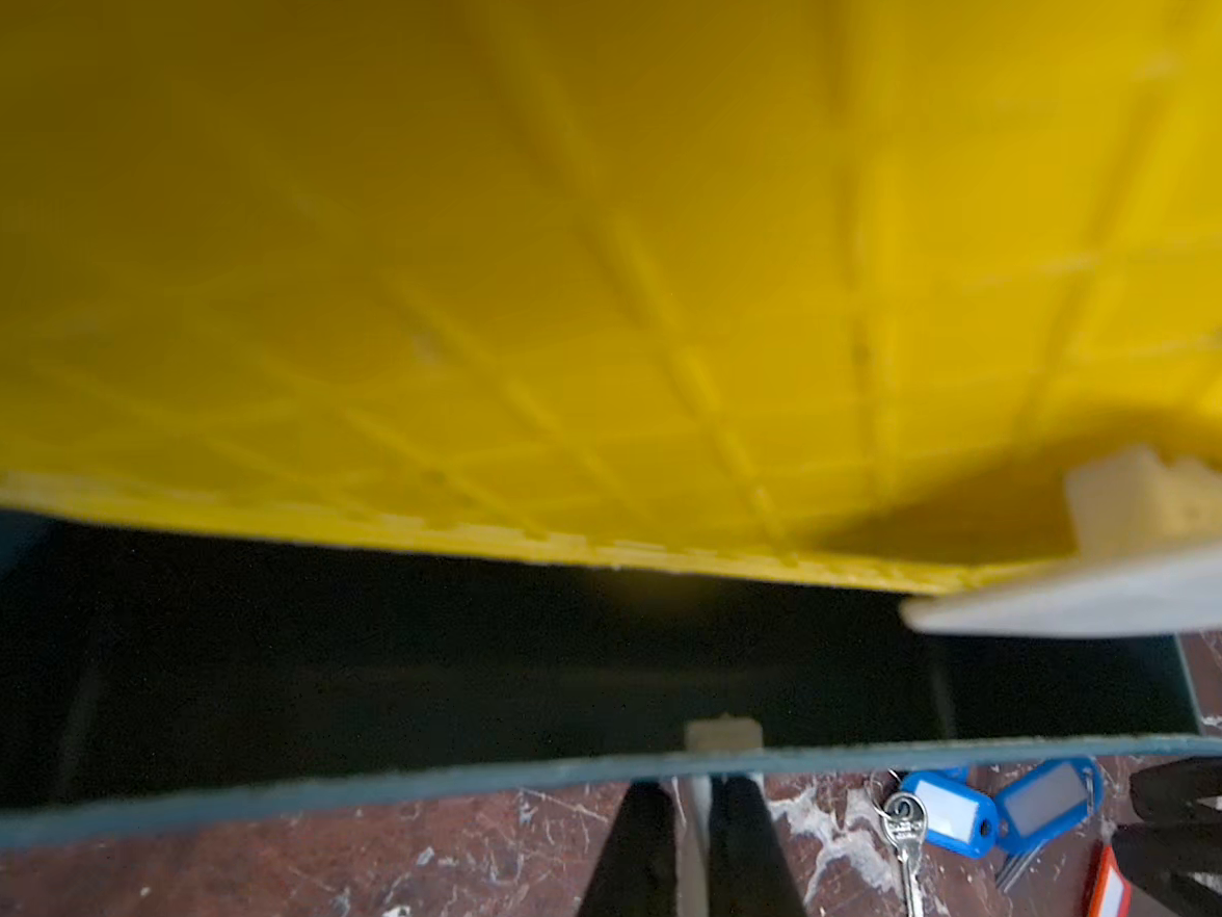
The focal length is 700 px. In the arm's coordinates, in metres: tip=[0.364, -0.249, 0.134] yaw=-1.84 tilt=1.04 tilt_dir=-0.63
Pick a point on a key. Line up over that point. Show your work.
Key: at (900, 815)
Spot straight below the gripper: (463, 809)
Offset right in the picture ≈ 0.162 m
Offset up in the picture ≈ -0.004 m
Picture right, in the arm's axes = (cos(yaw), sin(yaw)) = (cos(-1.84), sin(-1.84)) = (-0.266, -0.964)
Picture up, in the arm's axes = (-sin(yaw), cos(yaw)) = (0.964, -0.266)
Move = offset right × picture right + offset up × picture up = 0.162 × (-0.266, -0.964) + (-0.004) × (0.964, -0.266) = (-0.047, -0.155) m
Goal = tip + move = (0.364, -0.249) + (-0.047, -0.155) = (0.317, -0.404) m
Distance to move = √((-0.047)² + (-0.155)²) = 0.162 m
Lined up already (within 0.02 m)? 0.162 ≥ 0.02, so no
